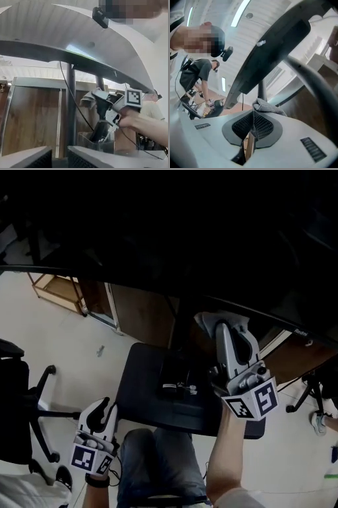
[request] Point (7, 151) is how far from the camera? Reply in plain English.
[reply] The camera is 28.1 centimetres from point (7, 151).
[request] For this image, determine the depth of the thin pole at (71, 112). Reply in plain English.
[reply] Its depth is about 38.0 centimetres.
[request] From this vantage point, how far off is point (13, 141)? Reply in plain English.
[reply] Looks like 33.8 centimetres.
